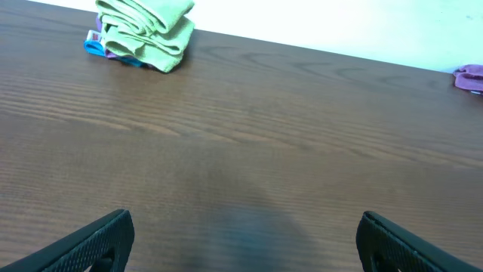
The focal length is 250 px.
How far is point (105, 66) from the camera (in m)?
0.396
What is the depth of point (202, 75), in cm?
42.8
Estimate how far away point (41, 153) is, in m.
0.261
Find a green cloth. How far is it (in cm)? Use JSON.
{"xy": [148, 29], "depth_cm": 36.2}
